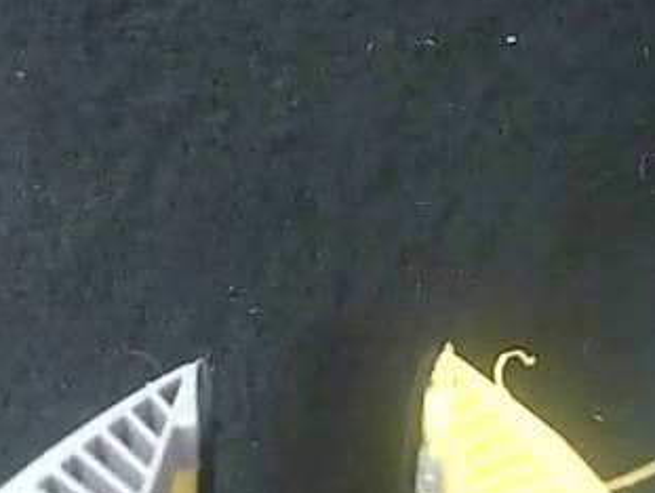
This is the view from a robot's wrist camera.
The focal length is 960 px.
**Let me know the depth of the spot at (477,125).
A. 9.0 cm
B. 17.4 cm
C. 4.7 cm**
B

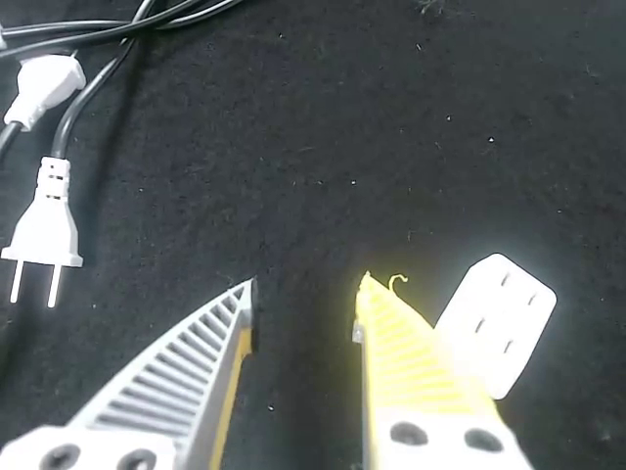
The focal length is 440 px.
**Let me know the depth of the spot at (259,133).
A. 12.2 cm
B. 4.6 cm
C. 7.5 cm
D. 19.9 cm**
D

